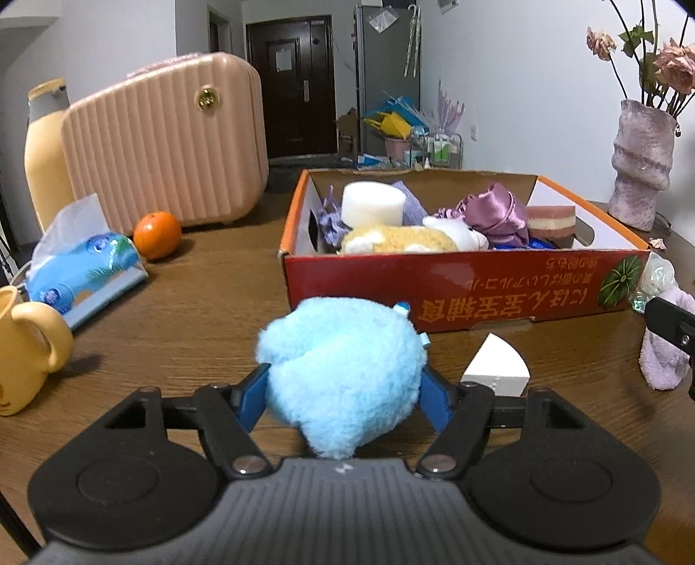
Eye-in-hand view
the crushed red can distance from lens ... No crushed red can in view
sensor-to-blue tissue pack distance ... 0.24 meters
the pink ribbed case at (165, 144) → the spot at (327, 181) length ... 0.22 meters
camera depth of the white wedge sponge ... 0.18 meters
